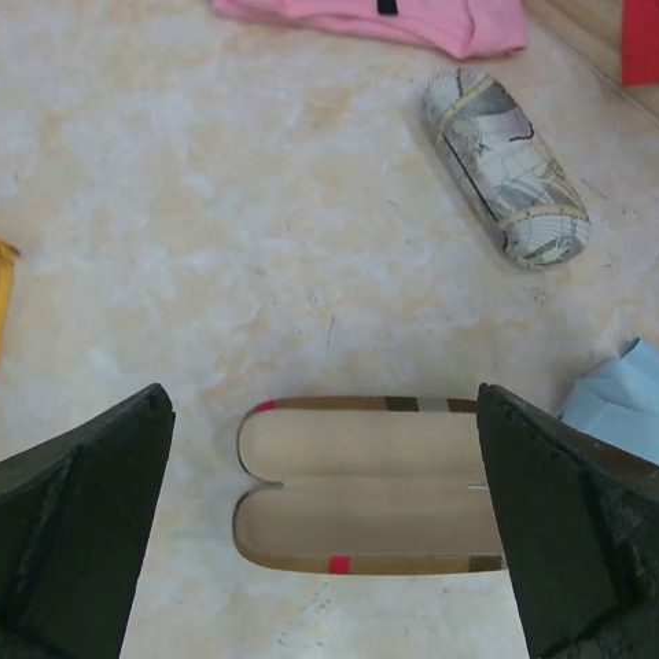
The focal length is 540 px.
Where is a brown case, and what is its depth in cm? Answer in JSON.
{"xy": [374, 488], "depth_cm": 31.5}
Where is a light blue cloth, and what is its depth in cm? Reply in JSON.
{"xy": [639, 401], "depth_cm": 33.7}
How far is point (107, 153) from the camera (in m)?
0.37
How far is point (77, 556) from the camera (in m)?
0.09
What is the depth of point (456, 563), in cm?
25.5
